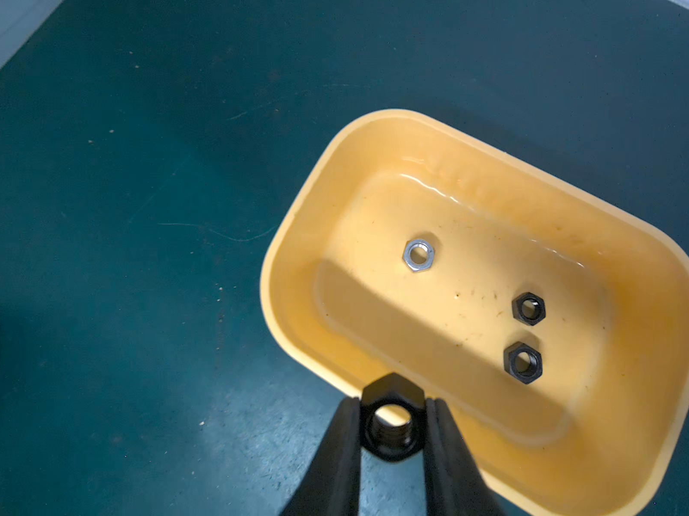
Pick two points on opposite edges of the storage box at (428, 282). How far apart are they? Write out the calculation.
True span ≈ 25.1 cm
Edge pixels: (290, 209), (684, 419)
Span in the image = √((684 - 290)² + (419 - 209)²) = 446 px
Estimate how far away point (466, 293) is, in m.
0.236
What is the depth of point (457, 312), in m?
0.233
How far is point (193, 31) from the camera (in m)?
0.303
